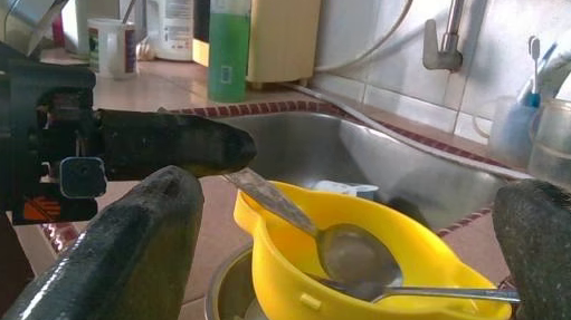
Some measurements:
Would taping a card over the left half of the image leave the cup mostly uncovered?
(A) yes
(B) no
B

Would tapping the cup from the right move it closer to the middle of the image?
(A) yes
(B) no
B

